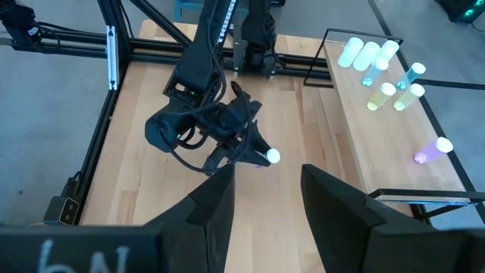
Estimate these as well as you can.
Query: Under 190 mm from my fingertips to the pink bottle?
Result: no
